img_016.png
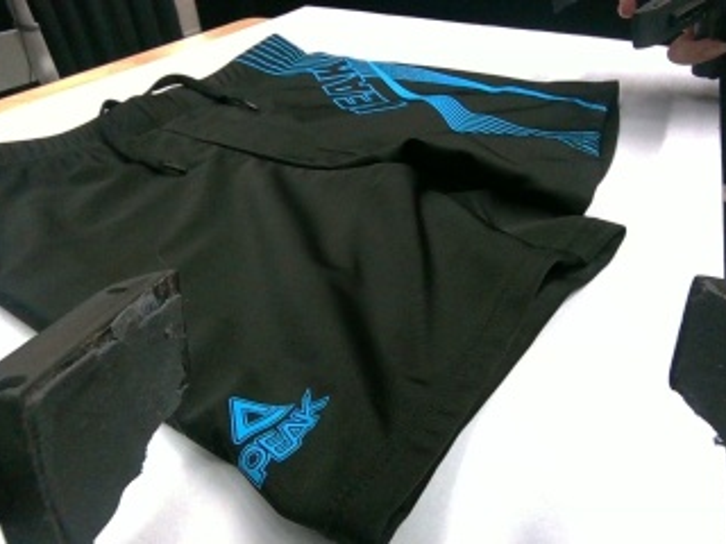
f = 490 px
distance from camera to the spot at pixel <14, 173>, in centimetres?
~28.5 centimeters

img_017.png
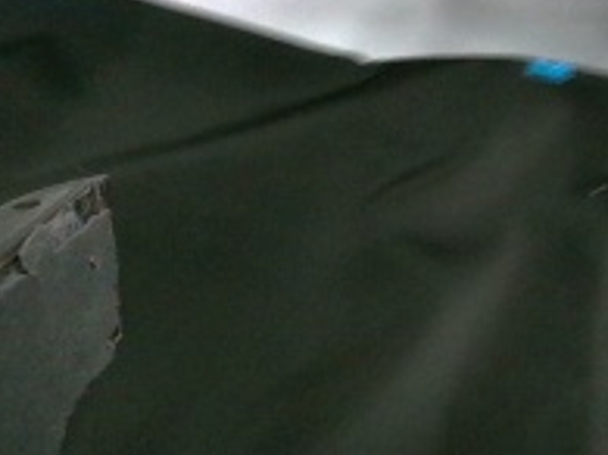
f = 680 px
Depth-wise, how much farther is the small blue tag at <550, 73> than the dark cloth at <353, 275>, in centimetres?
~3.7 centimeters

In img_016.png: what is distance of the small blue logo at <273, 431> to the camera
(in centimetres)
~14.9 centimeters

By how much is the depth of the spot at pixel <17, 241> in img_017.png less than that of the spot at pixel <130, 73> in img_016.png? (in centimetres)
39.5 centimeters

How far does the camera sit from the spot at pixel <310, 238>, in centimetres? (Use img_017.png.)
~18.5 centimeters

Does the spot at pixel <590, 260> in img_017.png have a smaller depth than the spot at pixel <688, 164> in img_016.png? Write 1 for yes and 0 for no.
1

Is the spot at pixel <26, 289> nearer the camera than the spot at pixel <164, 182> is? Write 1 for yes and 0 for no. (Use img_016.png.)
1

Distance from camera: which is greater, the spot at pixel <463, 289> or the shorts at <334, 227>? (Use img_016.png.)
the shorts at <334, 227>

